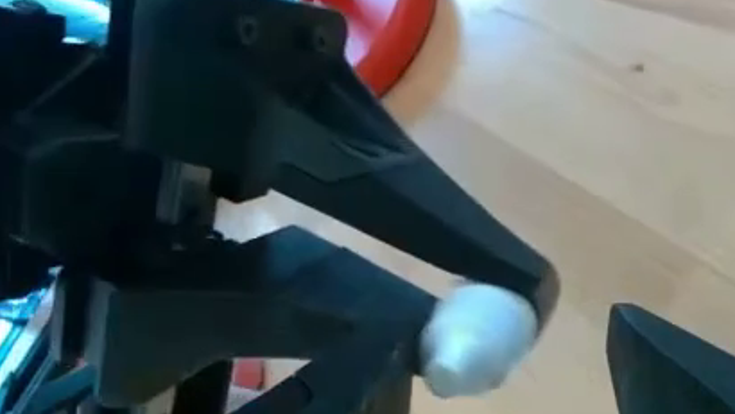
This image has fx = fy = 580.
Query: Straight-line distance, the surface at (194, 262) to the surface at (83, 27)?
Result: 2.1 inches
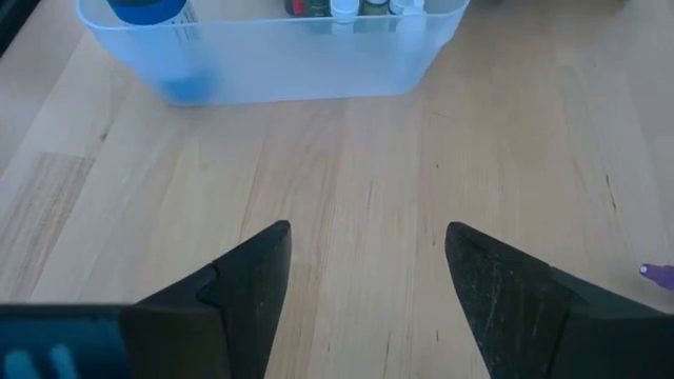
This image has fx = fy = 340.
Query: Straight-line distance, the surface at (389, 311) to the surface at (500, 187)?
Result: 3.8 inches
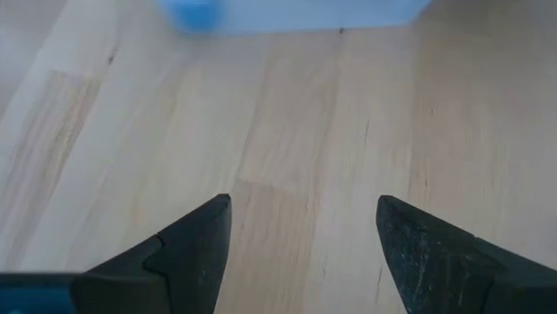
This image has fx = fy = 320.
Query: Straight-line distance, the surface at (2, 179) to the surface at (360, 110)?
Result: 8.1 inches
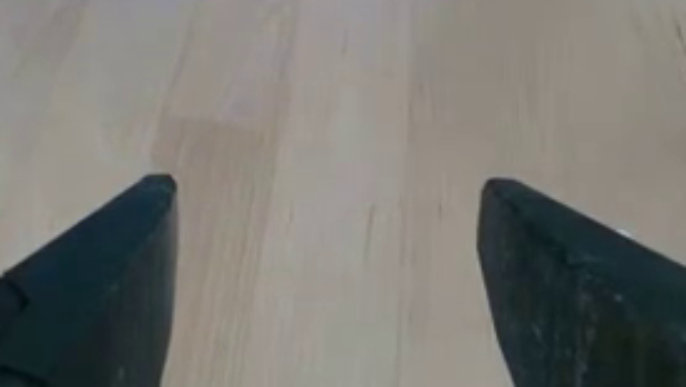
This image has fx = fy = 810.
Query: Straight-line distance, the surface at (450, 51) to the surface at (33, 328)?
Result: 11.4 inches
